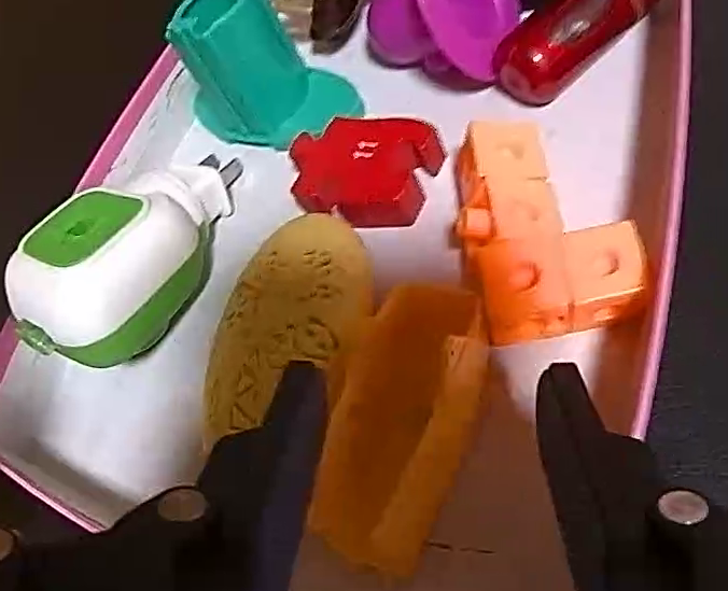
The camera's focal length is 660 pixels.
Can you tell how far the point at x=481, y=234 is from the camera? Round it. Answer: Maybe 7in.
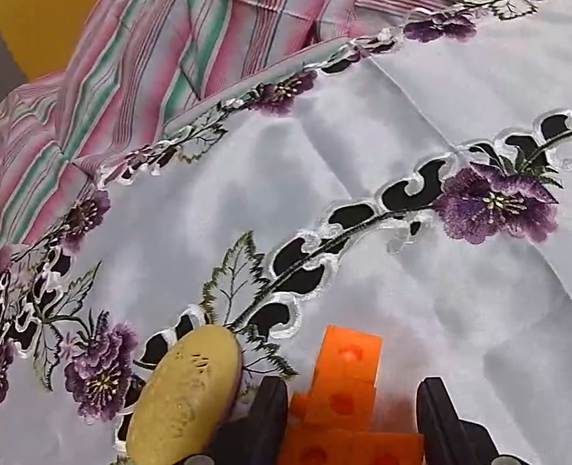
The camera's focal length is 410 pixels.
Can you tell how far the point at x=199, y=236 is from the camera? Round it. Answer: Maybe 10in.
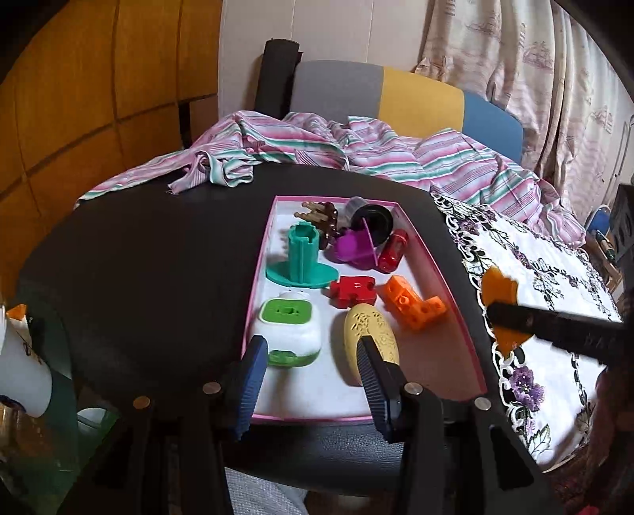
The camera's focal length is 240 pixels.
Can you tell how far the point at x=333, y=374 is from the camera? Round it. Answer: Maybe 7in.
